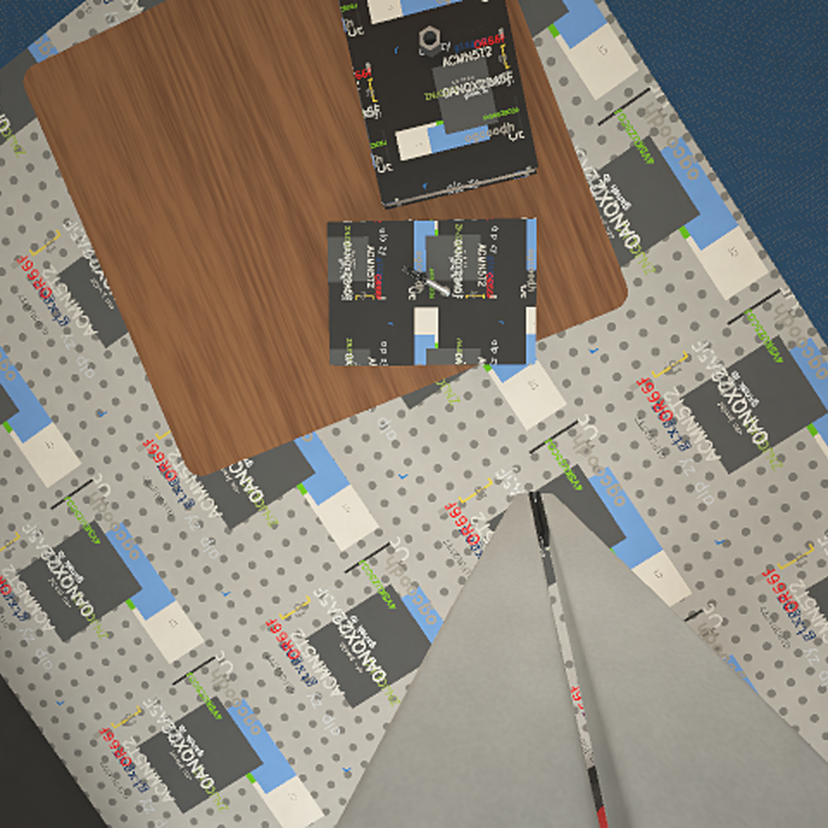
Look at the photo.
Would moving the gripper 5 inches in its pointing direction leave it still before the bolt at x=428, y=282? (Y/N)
Y
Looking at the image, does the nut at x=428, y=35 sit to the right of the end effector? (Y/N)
N
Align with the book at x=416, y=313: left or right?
left
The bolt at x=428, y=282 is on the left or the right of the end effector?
left
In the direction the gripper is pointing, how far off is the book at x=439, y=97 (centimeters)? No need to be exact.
33 centimeters
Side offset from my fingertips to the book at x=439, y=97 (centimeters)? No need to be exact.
left 5 centimeters
